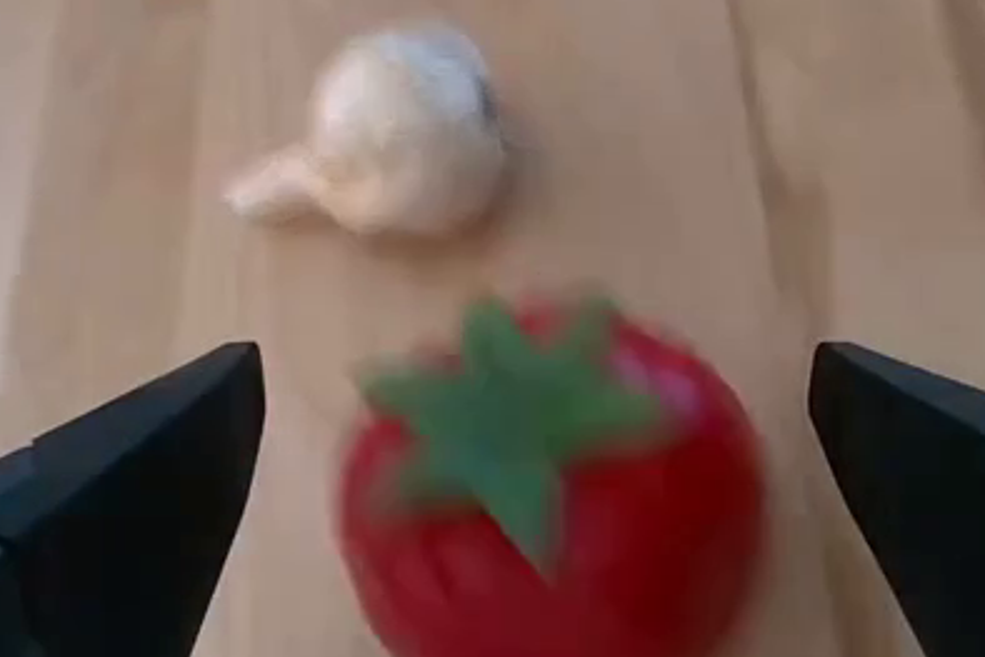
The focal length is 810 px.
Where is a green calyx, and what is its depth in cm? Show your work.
Pixel: (528, 410)
Opposite edges: (412, 509), (607, 370)
Apparent span = √((607 − 412)² + (509 − 370)²) = 239 px
Physical span ≈ 3.6 cm
Distance = focal length × physical span / apparent span = 810 × 3.6 / 239 = 12.2 cm
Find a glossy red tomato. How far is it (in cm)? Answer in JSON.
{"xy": [601, 628], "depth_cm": 11.6}
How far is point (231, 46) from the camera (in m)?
0.22
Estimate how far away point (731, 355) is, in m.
0.17
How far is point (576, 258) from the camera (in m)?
0.18
